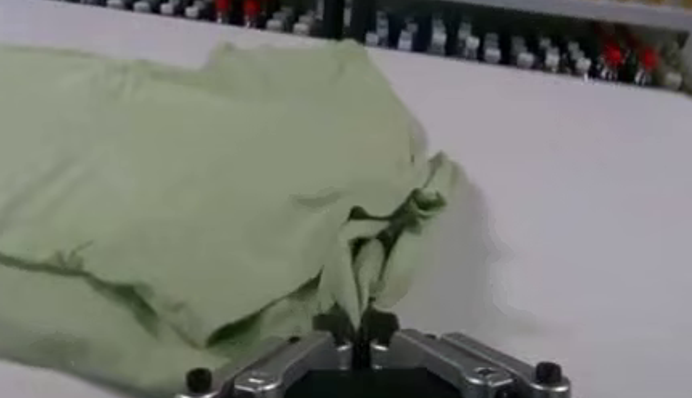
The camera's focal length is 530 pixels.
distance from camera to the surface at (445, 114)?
About 19.2 inches from the camera.

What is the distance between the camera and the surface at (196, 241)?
That's 11.8 inches.

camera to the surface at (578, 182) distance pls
16.3 inches or so.

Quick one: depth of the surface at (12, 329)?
Around 9.6 inches.

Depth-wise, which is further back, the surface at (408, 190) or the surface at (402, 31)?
Probably the surface at (402, 31).

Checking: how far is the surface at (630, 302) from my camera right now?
12.2 inches, roughly.

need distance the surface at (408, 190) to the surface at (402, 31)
Estimated: 45.2 inches.

